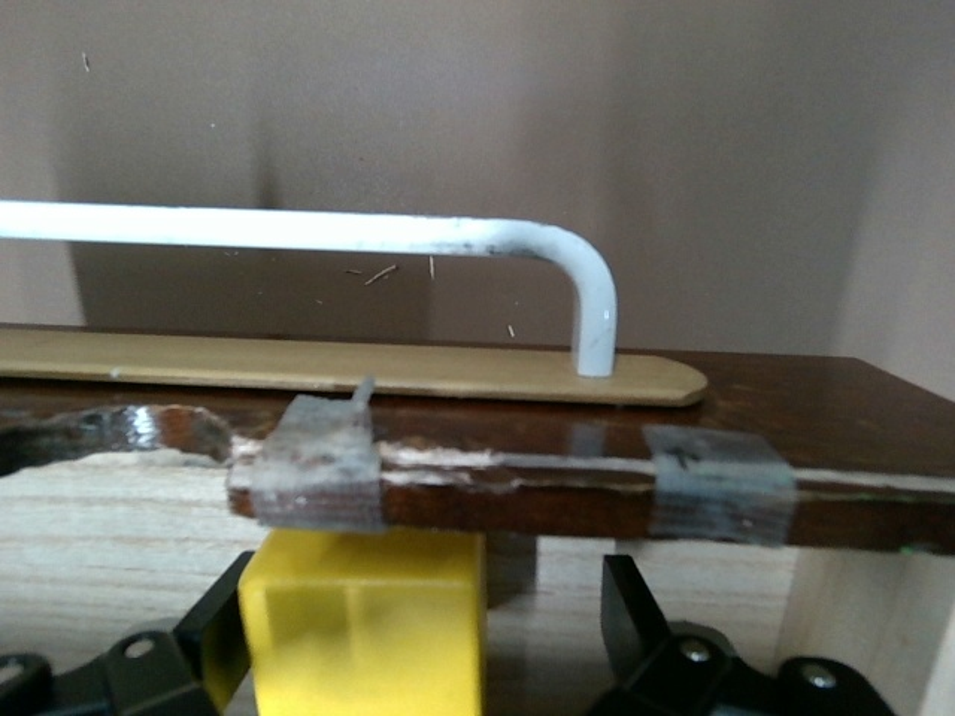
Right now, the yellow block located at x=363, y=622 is 1.9 inches from the gripper tips.
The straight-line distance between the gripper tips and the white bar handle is 5.0 inches.
